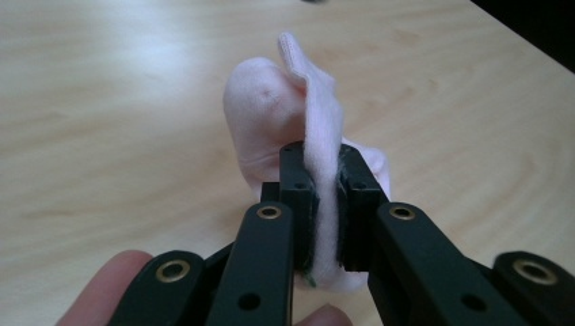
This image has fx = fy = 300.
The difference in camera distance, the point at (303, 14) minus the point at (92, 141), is 12.9cm.
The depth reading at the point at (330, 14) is 30.6cm.
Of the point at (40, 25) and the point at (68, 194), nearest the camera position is the point at (68, 194).
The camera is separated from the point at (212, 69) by 21.9cm.
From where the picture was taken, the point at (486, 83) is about 29.5cm away.
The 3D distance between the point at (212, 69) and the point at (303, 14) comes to 13.1cm.
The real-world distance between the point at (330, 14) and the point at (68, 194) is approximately 28.0cm.
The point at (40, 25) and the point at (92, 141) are 11.6cm apart.
